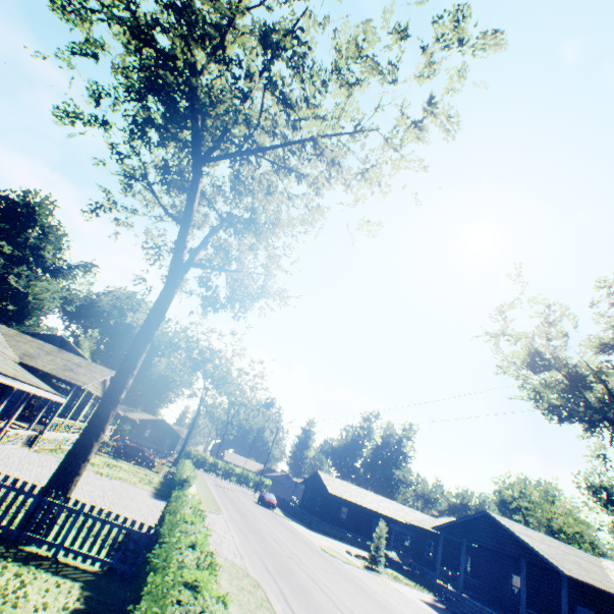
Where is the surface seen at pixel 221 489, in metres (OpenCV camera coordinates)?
(-11.64, 24.67, 43.31)

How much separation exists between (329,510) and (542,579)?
79.8ft

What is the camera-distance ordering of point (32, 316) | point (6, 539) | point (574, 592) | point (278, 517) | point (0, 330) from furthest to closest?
point (32, 316), point (278, 517), point (0, 330), point (574, 592), point (6, 539)

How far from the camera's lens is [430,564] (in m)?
32.7

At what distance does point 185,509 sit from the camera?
10633mm

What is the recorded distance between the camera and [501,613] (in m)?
22.0

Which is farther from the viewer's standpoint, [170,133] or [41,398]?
[41,398]

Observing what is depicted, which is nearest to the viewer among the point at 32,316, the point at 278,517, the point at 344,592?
the point at 344,592

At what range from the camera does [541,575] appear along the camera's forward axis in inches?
934

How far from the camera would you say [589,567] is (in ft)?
69.5

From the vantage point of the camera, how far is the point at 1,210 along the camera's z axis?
5015 cm

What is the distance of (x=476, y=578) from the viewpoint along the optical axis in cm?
2786

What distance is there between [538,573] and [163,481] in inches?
1215

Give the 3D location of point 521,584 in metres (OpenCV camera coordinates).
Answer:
(13.21, 17.15, 20.04)

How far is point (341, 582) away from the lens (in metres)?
17.5

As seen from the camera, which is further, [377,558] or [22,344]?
[377,558]

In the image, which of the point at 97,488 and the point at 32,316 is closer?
the point at 97,488

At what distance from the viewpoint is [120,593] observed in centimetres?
764

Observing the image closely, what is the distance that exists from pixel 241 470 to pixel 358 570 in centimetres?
5306

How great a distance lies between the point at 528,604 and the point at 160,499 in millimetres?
27325

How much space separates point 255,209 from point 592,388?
20.9 m

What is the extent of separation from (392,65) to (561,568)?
26.4 metres

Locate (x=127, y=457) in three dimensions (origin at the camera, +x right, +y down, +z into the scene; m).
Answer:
(-17.89, 15.02, 31.74)
